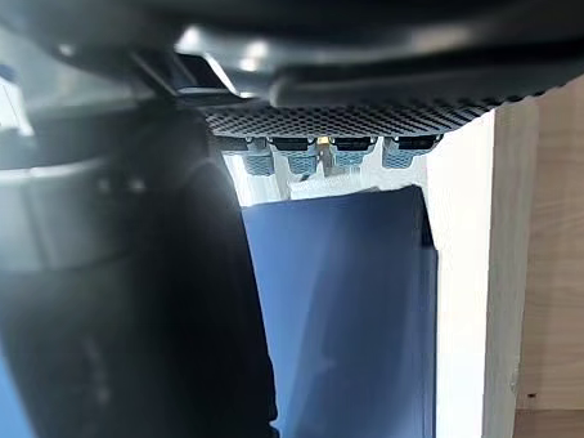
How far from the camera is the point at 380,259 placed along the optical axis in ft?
0.384

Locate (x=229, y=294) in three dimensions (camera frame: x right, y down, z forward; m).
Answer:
(-0.010, 0.013, 0.066)

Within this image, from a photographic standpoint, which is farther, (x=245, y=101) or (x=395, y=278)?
(x=395, y=278)

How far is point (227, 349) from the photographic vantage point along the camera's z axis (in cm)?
6.5

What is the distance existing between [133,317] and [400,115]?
57 mm

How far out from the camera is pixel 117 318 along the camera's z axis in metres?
0.052

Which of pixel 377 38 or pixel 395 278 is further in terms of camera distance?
pixel 395 278

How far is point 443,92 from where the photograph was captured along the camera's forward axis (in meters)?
0.061

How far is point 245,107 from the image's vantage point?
7.1 centimetres

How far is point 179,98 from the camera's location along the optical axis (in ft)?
0.213

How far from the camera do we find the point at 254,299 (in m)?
0.075

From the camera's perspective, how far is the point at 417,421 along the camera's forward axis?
3.54 inches

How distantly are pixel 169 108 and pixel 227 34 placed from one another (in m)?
0.014

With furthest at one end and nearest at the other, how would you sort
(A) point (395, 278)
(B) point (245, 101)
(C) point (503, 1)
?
1. (A) point (395, 278)
2. (B) point (245, 101)
3. (C) point (503, 1)

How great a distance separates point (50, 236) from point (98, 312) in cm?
1.1

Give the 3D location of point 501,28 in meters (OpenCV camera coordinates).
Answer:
(0.026, -0.024, 0.048)

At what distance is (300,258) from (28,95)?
8.4 cm
